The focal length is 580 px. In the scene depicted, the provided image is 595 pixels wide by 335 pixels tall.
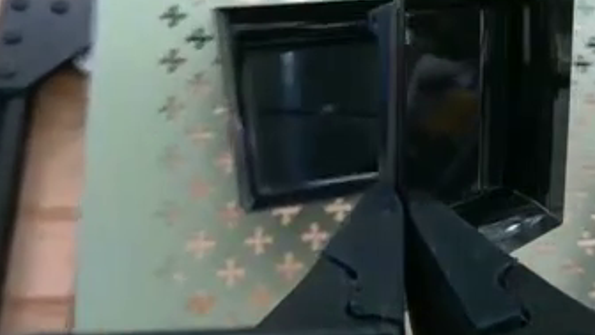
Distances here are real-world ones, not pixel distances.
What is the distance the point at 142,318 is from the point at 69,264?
0.164m

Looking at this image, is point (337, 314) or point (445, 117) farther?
point (445, 117)

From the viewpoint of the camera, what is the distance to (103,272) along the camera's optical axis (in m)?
0.158

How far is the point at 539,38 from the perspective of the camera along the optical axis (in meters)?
0.127

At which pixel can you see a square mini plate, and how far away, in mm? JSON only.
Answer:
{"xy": [484, 91], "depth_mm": 135}

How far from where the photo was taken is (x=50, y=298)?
29.6cm

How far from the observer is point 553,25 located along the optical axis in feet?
0.408

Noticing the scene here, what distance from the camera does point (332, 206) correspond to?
170 mm

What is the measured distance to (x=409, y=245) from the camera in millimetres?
88

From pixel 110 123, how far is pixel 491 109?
10.6 centimetres

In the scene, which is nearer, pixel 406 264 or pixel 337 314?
pixel 337 314

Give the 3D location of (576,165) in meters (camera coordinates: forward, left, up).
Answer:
(0.185, -0.094, 0.000)

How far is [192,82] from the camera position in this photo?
17.7 centimetres

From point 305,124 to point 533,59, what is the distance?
0.221ft

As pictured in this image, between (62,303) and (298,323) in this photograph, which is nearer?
(298,323)

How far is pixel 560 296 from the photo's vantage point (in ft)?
0.214

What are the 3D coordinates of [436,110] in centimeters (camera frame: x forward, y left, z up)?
(13.3, -3.3, 1.4)

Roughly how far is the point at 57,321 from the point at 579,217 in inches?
9.50
